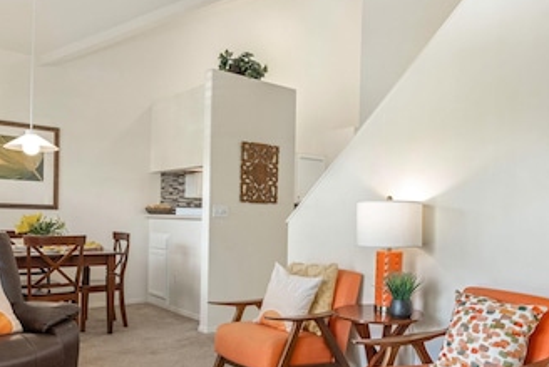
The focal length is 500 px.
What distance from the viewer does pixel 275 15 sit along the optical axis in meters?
7.07

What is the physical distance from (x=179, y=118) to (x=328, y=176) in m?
2.78

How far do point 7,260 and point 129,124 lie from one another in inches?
123

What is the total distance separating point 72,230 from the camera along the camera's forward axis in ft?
19.0

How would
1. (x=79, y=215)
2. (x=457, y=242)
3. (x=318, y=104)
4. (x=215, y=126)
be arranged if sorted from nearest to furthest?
(x=457, y=242) → (x=215, y=126) → (x=79, y=215) → (x=318, y=104)

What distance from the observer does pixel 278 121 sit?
211 inches

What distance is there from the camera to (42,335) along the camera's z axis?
9.40 feet

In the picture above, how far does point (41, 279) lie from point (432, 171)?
346 centimetres

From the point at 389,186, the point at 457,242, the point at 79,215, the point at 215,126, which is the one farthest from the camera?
the point at 79,215

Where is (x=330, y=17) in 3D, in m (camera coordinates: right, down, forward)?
(0.82, -2.26, 7.05)

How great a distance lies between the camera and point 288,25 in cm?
715

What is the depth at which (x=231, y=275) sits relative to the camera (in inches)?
194

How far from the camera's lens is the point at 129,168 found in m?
6.20

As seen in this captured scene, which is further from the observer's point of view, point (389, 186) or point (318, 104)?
point (318, 104)

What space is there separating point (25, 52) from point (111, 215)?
1843mm

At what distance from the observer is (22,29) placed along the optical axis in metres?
5.16

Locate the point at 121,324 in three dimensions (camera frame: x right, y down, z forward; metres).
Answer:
(-1.47, 1.40, 5.08)

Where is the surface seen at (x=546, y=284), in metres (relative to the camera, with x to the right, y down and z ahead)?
(1.27, 0.47, 2.14)

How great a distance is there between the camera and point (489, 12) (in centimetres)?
251

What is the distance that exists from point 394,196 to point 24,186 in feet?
13.4

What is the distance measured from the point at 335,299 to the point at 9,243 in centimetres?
210

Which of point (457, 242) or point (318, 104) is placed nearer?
point (457, 242)

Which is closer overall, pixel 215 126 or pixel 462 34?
pixel 462 34
